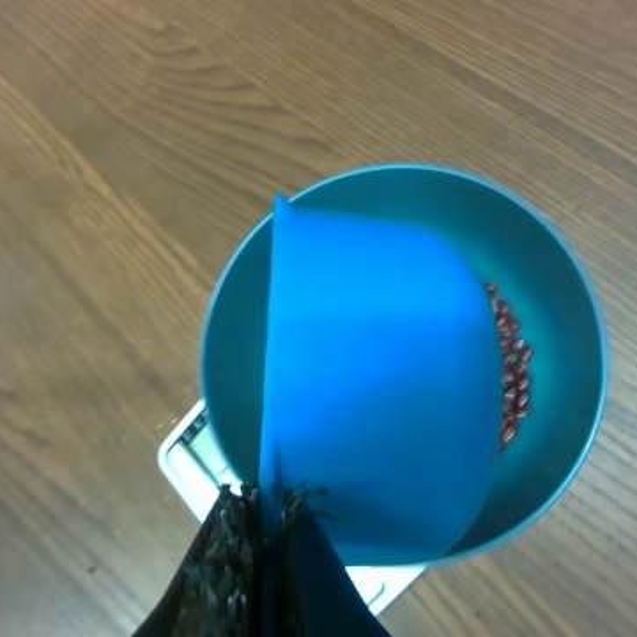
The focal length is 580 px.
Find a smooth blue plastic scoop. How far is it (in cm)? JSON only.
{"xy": [381, 418], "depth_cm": 10.0}
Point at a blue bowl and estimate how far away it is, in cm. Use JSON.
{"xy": [515, 248], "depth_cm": 25.8}
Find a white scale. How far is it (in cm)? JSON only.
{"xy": [197, 469], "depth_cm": 34.7}
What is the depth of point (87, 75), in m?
0.472
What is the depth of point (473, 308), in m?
0.112
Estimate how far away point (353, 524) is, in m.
0.105
